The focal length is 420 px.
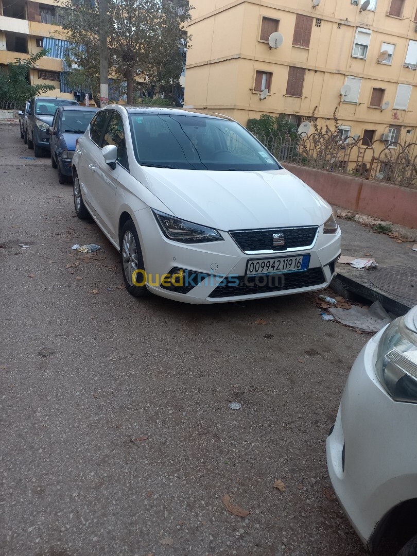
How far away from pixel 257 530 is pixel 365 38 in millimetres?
29800

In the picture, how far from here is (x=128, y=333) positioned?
352cm

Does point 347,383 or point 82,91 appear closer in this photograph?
point 347,383

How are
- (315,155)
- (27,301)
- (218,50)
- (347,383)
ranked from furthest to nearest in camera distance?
(218,50)
(315,155)
(27,301)
(347,383)

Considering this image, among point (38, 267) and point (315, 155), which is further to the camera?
point (315, 155)

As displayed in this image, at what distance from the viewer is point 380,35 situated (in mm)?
25953

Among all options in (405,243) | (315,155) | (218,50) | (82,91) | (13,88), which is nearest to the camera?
(405,243)

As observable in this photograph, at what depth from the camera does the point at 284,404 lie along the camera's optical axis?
280 cm

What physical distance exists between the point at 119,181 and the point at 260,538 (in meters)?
3.34

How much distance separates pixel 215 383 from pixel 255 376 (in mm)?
309

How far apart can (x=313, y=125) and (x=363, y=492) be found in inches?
344

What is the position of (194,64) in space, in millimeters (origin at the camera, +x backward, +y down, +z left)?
(-27234, -13831, 882)

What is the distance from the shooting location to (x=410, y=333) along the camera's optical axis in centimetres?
164

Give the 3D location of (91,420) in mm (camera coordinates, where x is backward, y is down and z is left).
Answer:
(-2520, 855, 698)

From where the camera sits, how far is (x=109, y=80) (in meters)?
23.0

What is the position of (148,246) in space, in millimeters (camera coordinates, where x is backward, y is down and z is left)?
(-3578, -269, 514)

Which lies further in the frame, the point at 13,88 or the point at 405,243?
the point at 13,88

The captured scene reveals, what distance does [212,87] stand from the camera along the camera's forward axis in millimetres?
25656

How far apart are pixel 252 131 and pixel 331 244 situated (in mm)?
18508

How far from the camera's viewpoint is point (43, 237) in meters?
5.95

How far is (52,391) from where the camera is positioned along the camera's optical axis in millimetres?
2752

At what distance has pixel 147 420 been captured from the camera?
255cm

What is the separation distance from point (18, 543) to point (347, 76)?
96.3ft
